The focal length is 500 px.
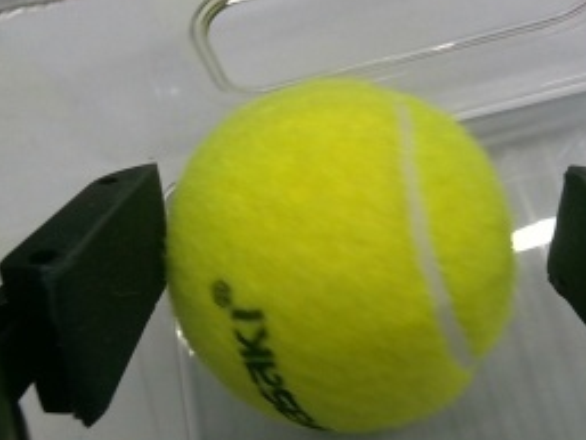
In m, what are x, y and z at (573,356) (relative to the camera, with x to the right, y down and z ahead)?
(0.070, 0.034, 0.118)

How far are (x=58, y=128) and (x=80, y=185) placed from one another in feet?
0.074

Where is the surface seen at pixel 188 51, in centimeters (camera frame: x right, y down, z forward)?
(-3.4, -5.6, 16.8)

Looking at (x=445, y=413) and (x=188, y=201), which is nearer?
(x=188, y=201)

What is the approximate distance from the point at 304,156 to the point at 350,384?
1.63 inches

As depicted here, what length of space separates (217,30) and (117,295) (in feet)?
0.373

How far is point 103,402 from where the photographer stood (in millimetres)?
77

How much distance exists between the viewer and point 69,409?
74mm

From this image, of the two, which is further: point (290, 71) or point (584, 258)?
point (290, 71)

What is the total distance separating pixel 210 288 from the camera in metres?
0.095

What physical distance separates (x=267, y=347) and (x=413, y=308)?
2.7 centimetres

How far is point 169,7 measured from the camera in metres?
0.176

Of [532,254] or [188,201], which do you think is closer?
[188,201]

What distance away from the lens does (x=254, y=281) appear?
0.290ft

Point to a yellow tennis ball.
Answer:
(340, 254)

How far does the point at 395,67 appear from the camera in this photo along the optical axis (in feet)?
0.492

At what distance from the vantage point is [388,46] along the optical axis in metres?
0.153

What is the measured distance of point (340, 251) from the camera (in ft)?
0.271
